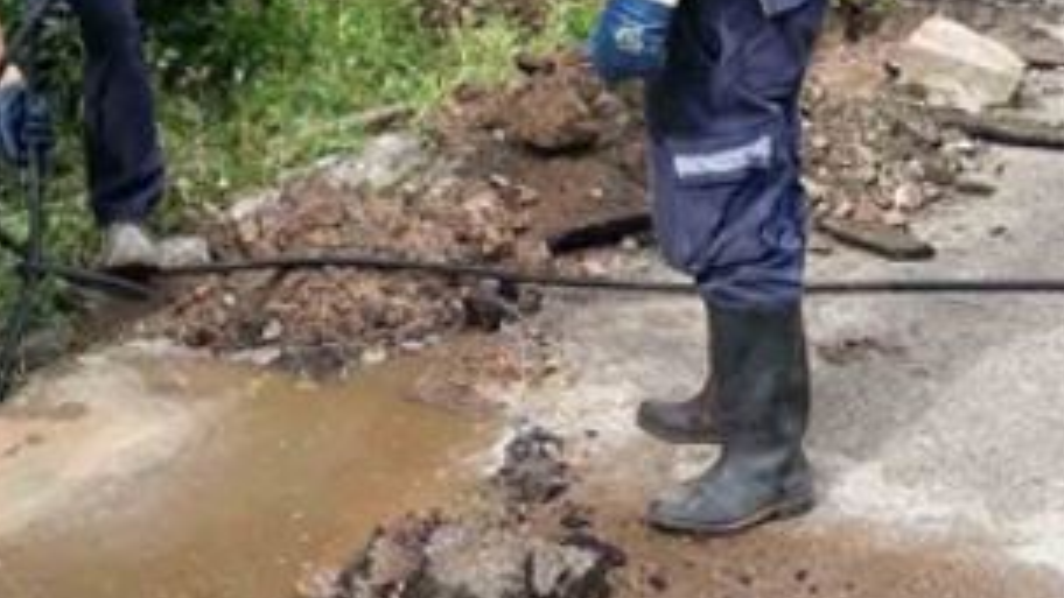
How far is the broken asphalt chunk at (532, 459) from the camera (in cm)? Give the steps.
Edges: (491, 477), (573, 477)
Physical size ≈ 15.1 cm
Size in the image = 573 - 491 = 82 px
Focal length ≈ 2270 px
Distance from the camera = focal length × physical size / size in the image = 2270 × 15.1 / 82 = 418.0 cm
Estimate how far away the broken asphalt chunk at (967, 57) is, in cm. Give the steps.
Edges: (899, 40), (1017, 95)
Physical size ≈ 38.4 cm
Size in the image = √((1017 - 899)² + (95 - 40)²) = 130 px
Distance from the camera = focal length × physical size / size in the image = 2270 × 38.4 / 130 = 670.5 cm
